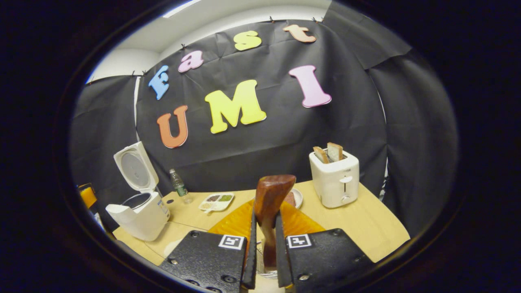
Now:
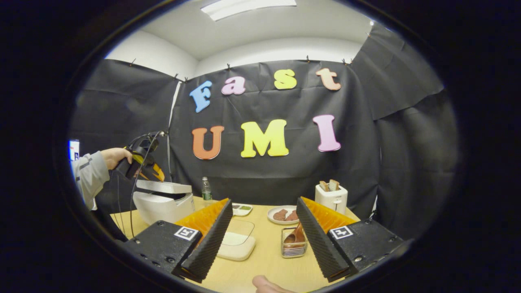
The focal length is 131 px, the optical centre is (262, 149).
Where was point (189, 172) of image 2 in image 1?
[165, 166]
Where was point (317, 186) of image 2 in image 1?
[311, 155]
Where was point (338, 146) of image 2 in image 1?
[327, 99]
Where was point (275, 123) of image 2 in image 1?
[243, 85]
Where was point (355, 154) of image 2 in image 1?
[352, 108]
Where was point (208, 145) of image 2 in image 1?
[175, 131]
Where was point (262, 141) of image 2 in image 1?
[231, 109]
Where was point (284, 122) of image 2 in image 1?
[254, 82]
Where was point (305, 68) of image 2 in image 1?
[269, 28]
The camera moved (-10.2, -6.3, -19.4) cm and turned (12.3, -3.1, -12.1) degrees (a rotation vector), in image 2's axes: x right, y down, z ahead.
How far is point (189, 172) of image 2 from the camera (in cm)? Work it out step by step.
Same point in image 1: (165, 166)
Lens distortion: too large to triangulate
Estimated depth ≈ 102.8 cm
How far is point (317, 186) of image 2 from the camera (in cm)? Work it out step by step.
Same point in image 1: (311, 155)
Lens distortion: too large to triangulate
Estimated depth ≈ 63.7 cm
